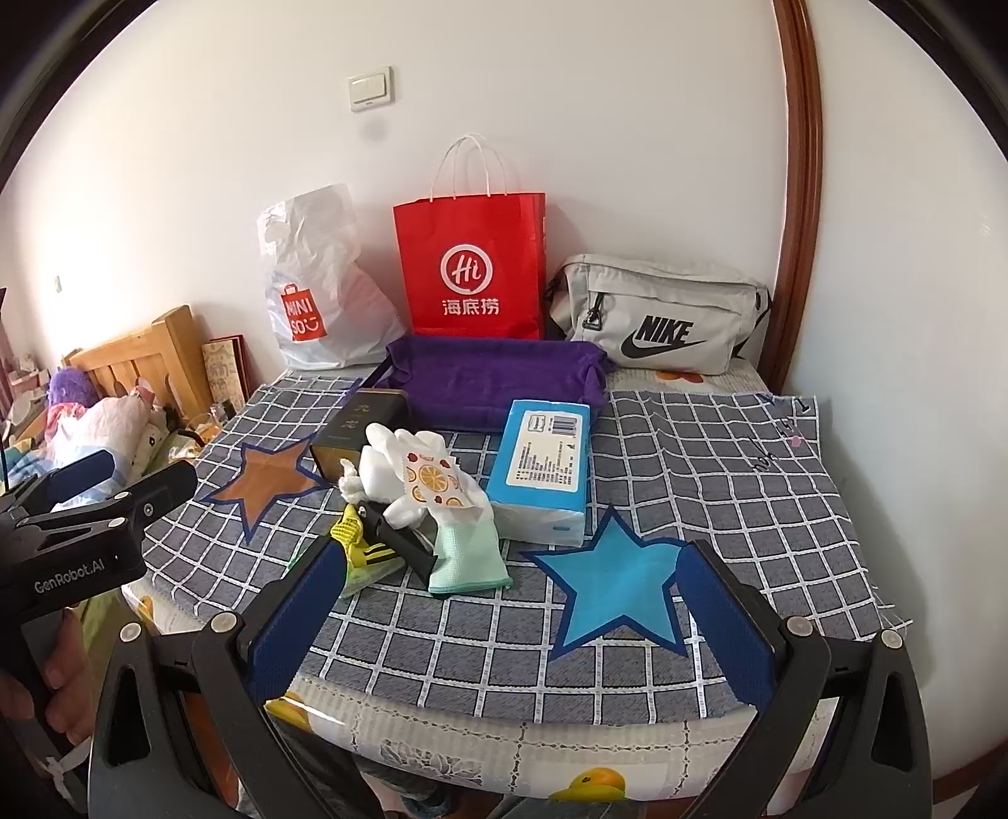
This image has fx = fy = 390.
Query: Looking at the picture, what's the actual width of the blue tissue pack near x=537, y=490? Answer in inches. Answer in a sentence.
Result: Width-wise, the blue tissue pack near x=537, y=490 comes in at 3.5 inches.
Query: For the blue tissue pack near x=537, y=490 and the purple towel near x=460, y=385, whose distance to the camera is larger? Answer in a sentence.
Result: Between the blue tissue pack near x=537, y=490 and the purple towel near x=460, y=385, the object deeper in the scene is the purple towel.
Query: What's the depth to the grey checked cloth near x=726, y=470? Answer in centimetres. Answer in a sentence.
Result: Along the camera's viewing axis, the grey checked cloth near x=726, y=470 is 40.9 centimetres out.
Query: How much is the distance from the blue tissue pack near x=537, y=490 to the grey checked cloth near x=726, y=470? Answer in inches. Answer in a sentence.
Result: The direct distance between the blue tissue pack near x=537, y=490 and the grey checked cloth near x=726, y=470 works out to 9.5 inches.
